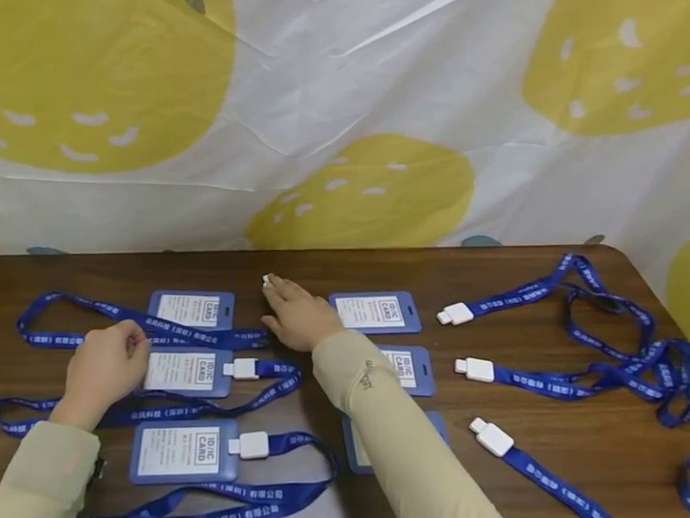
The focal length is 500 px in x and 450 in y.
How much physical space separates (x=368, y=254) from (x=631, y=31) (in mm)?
402

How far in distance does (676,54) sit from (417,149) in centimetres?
25.8

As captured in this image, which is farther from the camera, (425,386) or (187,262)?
(187,262)

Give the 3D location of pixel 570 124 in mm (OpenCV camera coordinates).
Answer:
(244, -165, 592)

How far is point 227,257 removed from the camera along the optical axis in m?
0.713

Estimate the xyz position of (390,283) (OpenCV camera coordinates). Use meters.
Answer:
(0.060, 0.036, 0.705)

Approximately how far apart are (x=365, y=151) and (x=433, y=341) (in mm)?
272

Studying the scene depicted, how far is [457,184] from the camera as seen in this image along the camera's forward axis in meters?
0.650

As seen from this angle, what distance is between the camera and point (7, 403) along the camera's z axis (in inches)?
19.46

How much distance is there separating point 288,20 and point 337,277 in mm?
392

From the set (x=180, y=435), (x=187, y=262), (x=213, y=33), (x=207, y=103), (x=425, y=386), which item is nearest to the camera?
(x=213, y=33)

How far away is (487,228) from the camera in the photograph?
741 mm

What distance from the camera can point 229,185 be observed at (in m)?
0.533

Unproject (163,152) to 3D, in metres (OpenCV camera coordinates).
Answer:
(-0.185, -0.120, 0.483)

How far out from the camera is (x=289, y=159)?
50.8 centimetres

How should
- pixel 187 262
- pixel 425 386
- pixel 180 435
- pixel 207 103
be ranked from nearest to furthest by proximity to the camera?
pixel 207 103 → pixel 180 435 → pixel 425 386 → pixel 187 262

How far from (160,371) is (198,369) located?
0.147 feet

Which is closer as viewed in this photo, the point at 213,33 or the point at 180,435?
the point at 213,33

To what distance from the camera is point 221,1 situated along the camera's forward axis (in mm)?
365

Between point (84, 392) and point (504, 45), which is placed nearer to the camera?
point (84, 392)

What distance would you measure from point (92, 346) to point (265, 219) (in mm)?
282

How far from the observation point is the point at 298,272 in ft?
2.306

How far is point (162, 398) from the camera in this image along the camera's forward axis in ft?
1.751
